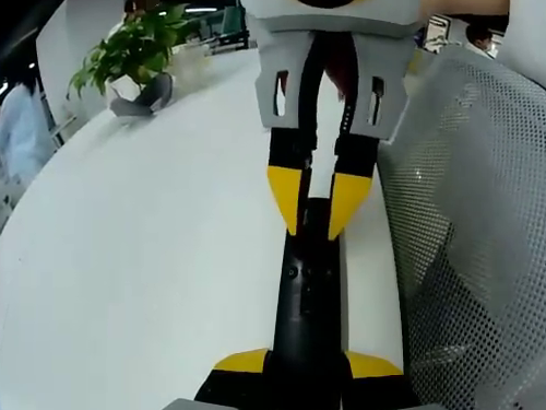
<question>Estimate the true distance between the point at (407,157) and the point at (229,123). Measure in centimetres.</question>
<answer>~26.4 centimetres</answer>
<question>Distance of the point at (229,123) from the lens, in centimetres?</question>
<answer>~34.8 centimetres</answer>
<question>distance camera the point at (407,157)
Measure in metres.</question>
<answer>~0.195 metres</answer>
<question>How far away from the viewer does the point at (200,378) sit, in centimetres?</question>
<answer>~11.2 centimetres</answer>
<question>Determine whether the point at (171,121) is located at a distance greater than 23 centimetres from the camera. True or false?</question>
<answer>True</answer>
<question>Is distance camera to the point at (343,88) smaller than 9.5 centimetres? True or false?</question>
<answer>False</answer>
